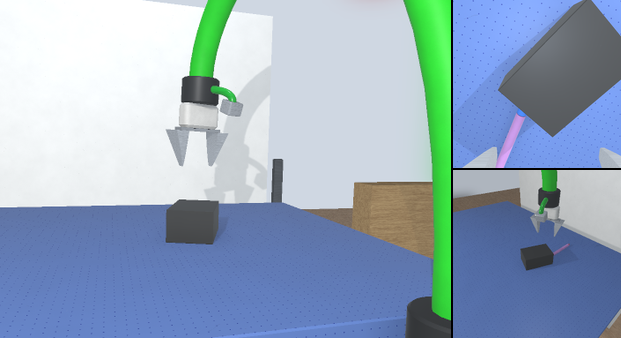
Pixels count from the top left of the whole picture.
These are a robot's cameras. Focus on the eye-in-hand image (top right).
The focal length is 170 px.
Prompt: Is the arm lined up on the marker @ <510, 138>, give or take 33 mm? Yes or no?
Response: No

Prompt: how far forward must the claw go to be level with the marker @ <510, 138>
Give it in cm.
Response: 11.3 cm

